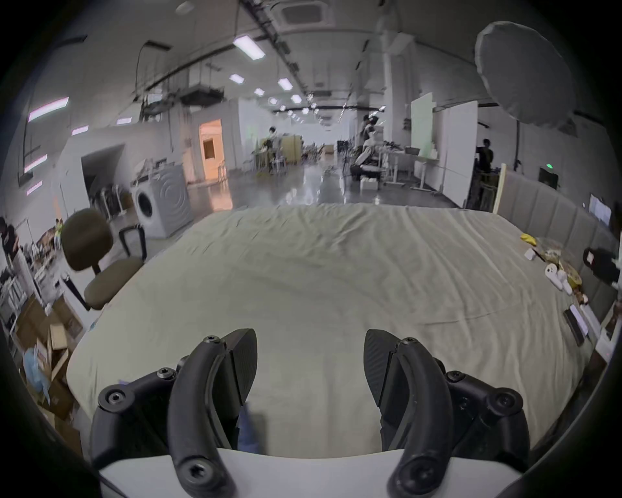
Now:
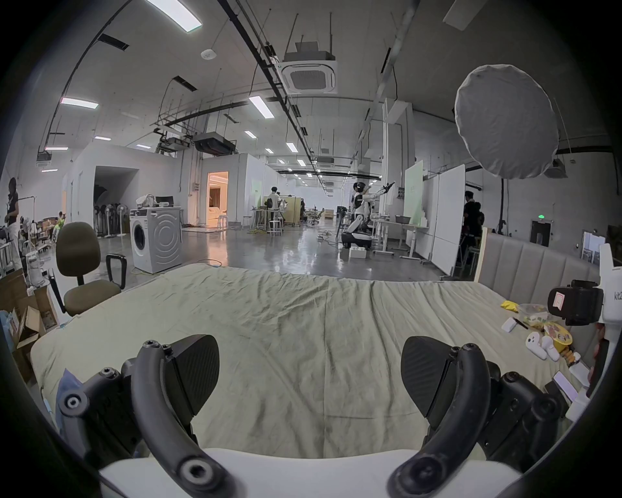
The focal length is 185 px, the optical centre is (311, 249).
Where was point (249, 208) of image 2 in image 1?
[248, 153]
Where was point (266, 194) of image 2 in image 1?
[263, 136]
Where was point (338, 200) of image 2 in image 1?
[337, 134]
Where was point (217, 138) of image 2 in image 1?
[202, 90]
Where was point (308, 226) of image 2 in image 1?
[310, 162]
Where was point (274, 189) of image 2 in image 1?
[272, 129]
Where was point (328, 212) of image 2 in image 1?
[328, 147]
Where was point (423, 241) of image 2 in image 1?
[433, 173]
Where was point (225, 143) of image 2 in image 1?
[212, 93]
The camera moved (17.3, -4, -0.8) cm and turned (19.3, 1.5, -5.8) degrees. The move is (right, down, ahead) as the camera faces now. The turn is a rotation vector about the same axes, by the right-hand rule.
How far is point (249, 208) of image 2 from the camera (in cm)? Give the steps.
In image 1: (248, 153)
Lens distortion: too large to triangulate
Depth ≈ 692.8 cm
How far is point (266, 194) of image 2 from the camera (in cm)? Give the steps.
In image 1: (263, 136)
Lens distortion: too large to triangulate
Depth ≈ 752.2 cm
